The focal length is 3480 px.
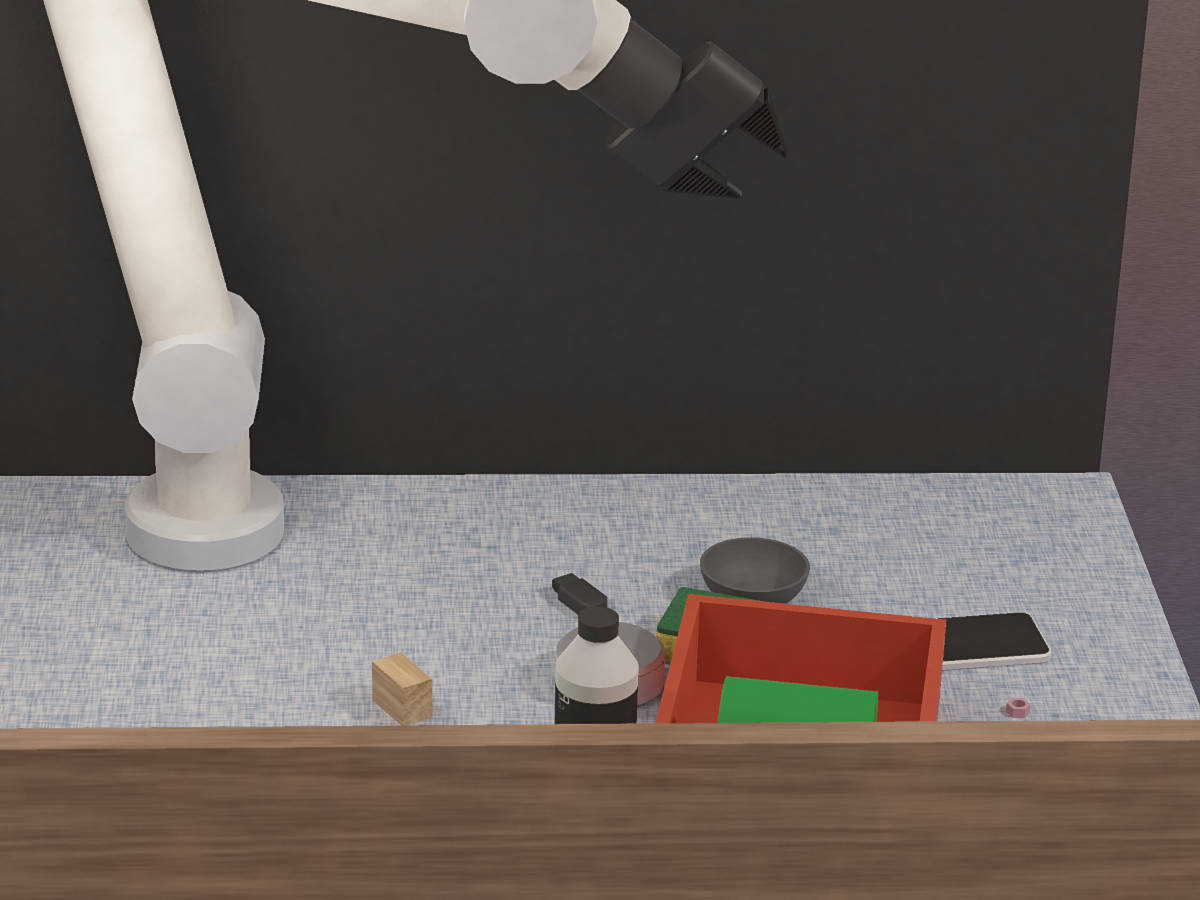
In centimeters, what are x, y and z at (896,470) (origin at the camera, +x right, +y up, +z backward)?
(26.8, -1.9, -314.7)

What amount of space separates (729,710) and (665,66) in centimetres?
52.6

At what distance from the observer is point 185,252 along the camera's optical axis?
2761 mm

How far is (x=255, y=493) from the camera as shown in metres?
2.912

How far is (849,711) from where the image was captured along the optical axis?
2.502 meters

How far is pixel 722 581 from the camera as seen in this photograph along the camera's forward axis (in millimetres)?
2856

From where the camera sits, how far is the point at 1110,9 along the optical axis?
9.673 feet

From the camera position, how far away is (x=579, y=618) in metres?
2.545

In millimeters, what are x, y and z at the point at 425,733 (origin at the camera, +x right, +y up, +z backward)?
(-90, -146, -1798)

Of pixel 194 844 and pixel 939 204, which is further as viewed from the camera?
pixel 939 204

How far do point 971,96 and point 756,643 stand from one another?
565 mm

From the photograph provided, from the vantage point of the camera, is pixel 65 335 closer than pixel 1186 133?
Yes

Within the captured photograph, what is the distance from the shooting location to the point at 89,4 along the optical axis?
265.5 cm

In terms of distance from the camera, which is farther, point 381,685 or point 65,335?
point 65,335

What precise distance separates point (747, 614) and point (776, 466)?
18.18 inches

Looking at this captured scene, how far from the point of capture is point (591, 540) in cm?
292.7

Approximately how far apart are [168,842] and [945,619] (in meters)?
1.125
